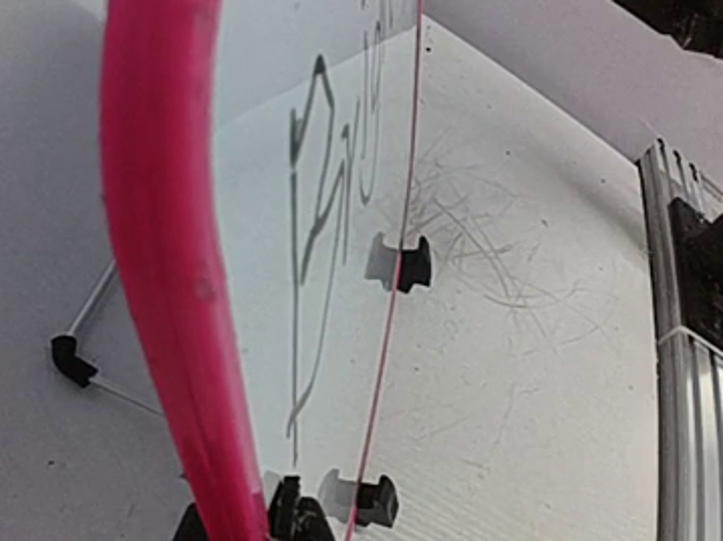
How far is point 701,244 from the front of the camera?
0.611 m

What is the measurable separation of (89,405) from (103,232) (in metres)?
0.099

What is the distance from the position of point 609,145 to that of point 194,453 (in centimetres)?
75.0

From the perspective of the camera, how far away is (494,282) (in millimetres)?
480

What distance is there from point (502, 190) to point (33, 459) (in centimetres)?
41.9

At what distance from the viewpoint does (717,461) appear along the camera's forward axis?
47.2cm

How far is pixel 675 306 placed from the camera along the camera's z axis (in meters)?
0.567

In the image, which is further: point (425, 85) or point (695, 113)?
point (695, 113)

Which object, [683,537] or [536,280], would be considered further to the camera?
[536,280]

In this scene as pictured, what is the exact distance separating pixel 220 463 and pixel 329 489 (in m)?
0.260

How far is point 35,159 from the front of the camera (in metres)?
0.341

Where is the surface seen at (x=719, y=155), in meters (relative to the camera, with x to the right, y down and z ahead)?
(0.431, -0.121, 0.739)

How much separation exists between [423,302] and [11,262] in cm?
24.5

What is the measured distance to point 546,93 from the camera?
0.742 metres

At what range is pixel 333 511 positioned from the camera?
11.73 inches

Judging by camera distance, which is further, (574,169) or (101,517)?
(574,169)

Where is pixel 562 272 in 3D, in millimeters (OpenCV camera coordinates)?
(160, 4, 531)

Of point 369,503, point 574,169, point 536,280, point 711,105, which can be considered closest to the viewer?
point 369,503

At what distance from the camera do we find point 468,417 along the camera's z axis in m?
0.394

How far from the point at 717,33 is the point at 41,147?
35.0 cm

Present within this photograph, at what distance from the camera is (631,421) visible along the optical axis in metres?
0.470

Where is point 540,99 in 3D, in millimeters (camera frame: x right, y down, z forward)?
(197, -179, 712)

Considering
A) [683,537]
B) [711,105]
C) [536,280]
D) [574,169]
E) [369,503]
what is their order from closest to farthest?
[369,503]
[683,537]
[536,280]
[574,169]
[711,105]
